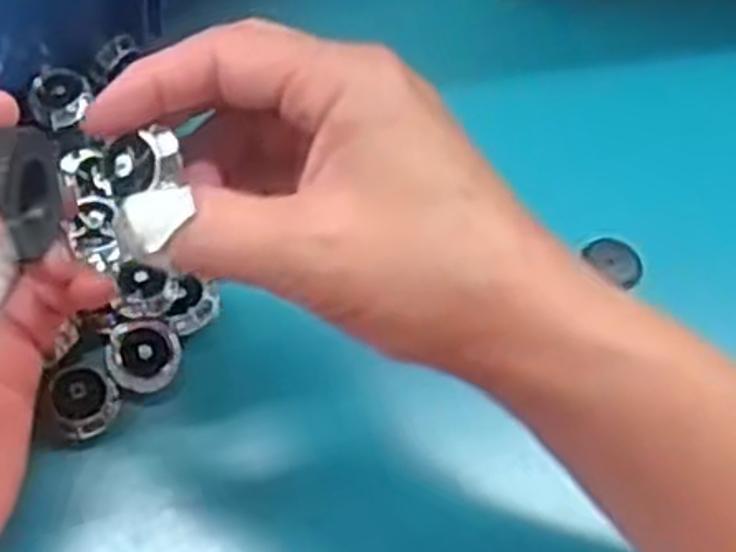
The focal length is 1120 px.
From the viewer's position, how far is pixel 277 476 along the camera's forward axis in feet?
1.51

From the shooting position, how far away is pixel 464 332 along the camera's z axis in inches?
10.93

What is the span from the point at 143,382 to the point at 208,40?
135mm

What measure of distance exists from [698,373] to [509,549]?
17.4 cm

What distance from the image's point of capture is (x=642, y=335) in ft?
0.94

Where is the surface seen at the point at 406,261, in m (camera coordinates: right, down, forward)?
(0.008, -0.004, 0.272)

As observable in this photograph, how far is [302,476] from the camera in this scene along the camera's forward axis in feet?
1.52

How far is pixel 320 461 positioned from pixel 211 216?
209 mm

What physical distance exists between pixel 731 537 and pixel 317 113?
14.3 centimetres

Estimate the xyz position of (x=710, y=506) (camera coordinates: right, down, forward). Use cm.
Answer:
(7.9, 5.4, 29.3)

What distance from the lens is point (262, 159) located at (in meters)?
0.33

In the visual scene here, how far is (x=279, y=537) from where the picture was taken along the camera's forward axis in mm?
444

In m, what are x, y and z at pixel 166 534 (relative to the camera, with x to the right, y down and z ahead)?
(-0.078, 0.099, 0.436)

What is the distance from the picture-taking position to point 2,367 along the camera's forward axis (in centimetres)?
32.6

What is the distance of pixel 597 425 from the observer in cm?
29.0

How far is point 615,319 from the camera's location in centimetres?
28.6

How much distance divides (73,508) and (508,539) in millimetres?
164

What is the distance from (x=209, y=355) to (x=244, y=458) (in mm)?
53
